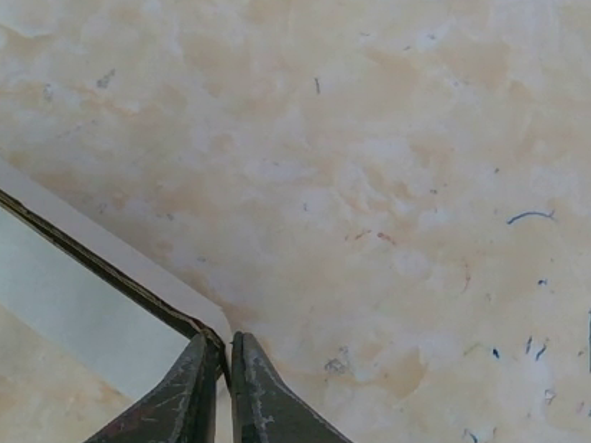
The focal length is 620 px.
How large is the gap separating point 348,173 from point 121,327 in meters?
0.13

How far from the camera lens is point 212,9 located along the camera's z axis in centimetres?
27.9

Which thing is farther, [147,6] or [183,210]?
[147,6]

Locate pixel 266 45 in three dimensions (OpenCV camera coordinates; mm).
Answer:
(-13, -77, 277)

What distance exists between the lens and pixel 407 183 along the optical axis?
0.872ft

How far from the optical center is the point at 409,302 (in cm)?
25.2

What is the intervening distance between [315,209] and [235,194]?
0.03m

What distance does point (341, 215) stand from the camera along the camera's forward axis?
0.852 ft

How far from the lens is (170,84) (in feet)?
0.88

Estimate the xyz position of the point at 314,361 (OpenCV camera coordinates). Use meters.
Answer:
(0.007, 0.055, 0.243)

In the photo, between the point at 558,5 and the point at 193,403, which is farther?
the point at 558,5

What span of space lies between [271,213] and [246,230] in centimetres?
1.2

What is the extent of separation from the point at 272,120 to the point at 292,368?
104 mm

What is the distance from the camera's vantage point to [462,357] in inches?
9.78

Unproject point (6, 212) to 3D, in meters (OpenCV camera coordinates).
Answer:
(-0.079, -0.003, 0.163)

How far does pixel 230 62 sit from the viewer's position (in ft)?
0.90

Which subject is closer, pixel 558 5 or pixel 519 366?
pixel 519 366

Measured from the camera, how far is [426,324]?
0.822 feet

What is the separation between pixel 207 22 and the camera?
27.8 centimetres

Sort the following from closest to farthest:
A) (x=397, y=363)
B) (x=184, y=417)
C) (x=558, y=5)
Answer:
(x=184, y=417) < (x=397, y=363) < (x=558, y=5)

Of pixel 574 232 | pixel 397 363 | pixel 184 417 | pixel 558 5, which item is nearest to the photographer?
pixel 184 417

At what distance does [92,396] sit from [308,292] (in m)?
0.09

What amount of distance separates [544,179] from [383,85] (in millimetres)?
78
